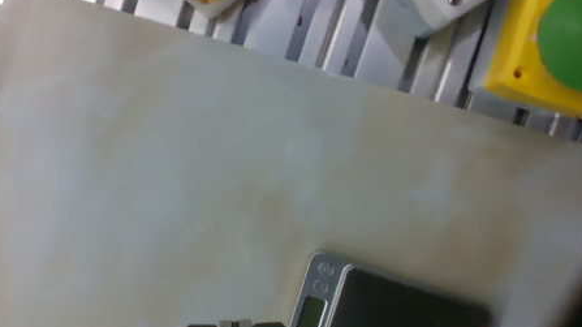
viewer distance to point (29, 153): 41 centimeters
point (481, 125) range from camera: 41 centimeters
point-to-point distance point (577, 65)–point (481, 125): 9 centimeters
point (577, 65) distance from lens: 32 centimeters
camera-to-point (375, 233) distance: 41 centimeters
